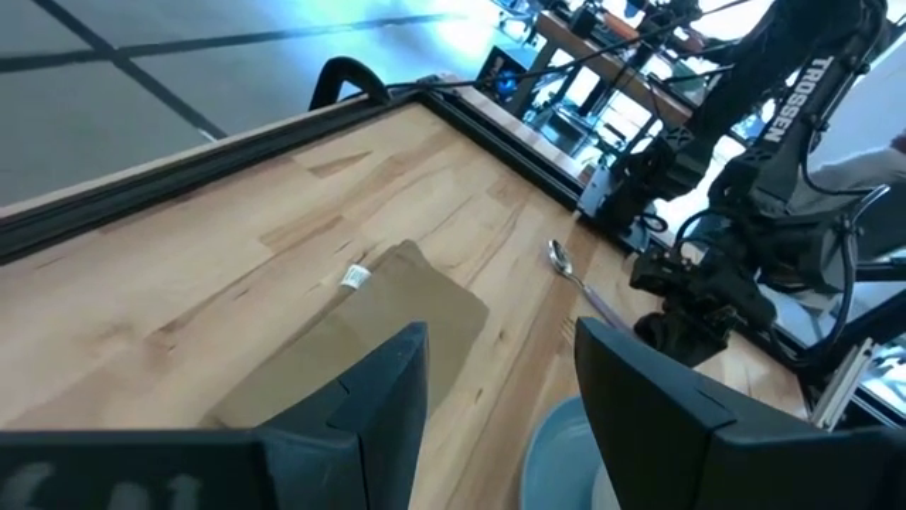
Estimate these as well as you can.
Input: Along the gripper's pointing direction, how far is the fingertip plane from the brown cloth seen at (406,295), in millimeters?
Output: Around 280 millimeters
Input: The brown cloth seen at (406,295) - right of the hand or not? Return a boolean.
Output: False
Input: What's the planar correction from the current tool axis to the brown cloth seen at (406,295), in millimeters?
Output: Left by 57 millimeters, down by 114 millimeters
